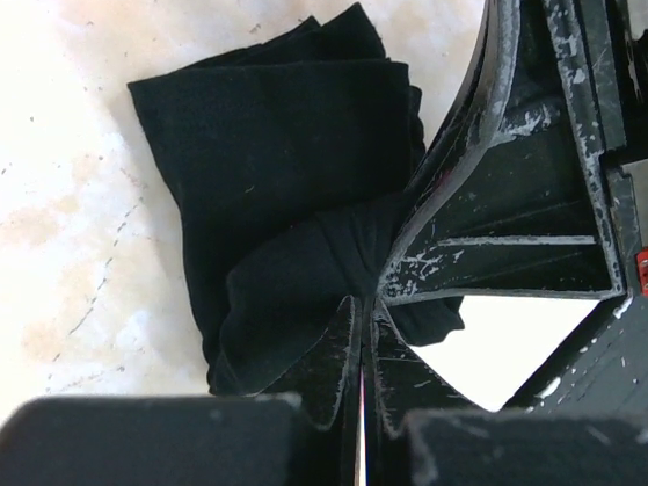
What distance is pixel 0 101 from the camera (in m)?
0.162

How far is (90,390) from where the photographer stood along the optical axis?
0.168 meters

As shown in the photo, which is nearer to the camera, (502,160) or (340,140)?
(502,160)

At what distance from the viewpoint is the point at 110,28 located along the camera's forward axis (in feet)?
0.567

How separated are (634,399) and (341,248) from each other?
204mm

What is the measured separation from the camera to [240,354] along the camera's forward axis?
0.499 ft

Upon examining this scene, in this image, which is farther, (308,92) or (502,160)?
(308,92)

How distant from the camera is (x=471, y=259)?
0.514 ft

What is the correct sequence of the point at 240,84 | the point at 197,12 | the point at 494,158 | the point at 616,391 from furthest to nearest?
1. the point at 616,391
2. the point at 197,12
3. the point at 240,84
4. the point at 494,158

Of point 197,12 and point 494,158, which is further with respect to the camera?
point 197,12

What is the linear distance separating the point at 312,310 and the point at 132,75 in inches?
3.97

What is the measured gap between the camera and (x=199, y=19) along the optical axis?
183 mm

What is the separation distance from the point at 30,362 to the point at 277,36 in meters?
0.141

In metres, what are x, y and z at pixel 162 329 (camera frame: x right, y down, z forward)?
(-0.055, 0.030, 0.176)

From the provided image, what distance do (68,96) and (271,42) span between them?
0.232 feet

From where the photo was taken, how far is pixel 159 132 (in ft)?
0.537

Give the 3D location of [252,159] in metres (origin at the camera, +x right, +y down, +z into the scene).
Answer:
(-0.023, -0.027, 0.163)

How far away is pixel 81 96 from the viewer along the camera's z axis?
16.9cm

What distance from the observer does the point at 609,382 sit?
0.807 feet

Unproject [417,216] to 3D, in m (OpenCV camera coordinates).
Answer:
(0.028, -0.008, 0.149)

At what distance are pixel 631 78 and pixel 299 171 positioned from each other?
3.87 inches

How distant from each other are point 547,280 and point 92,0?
0.174 meters

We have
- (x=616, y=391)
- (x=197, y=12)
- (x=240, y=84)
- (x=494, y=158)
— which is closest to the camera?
(x=494, y=158)
